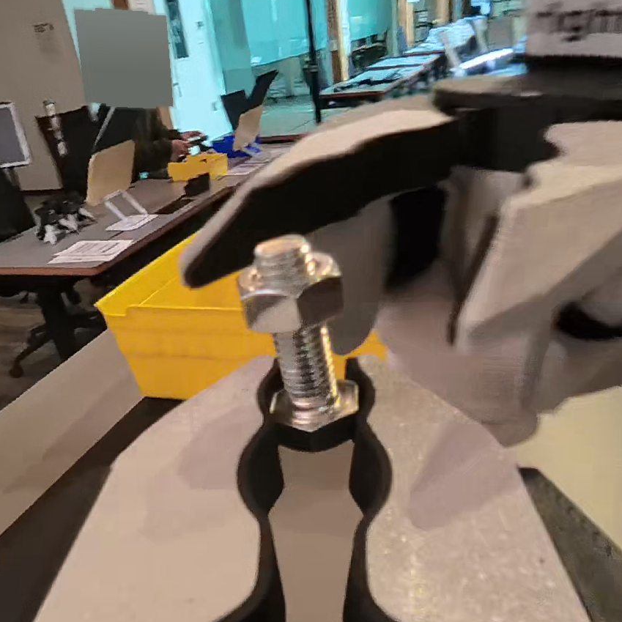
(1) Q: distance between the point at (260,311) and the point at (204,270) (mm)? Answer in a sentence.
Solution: The real-world distance between the point at (260,311) and the point at (204,270) is approximately 26 millimeters.
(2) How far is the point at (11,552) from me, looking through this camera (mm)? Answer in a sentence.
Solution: The depth at the point at (11,552) is 74 millimeters.
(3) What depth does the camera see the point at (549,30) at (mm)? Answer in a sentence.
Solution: The camera is separated from the point at (549,30) by 210 millimeters.
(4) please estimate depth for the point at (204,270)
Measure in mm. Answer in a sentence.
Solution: The range from the camera to the point at (204,270) is 118 millimeters.
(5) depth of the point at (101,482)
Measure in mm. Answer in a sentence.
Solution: The camera is separated from the point at (101,482) by 87 millimeters.
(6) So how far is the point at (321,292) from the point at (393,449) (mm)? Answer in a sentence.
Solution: The point at (393,449) lies at a distance from the point at (321,292) of about 28 millimeters.
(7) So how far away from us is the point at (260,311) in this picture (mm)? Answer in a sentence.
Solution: The depth of the point at (260,311) is 96 millimeters.
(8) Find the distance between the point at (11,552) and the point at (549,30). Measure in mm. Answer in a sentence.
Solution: Going straight from the point at (11,552) to the point at (549,30) covers 215 millimeters.
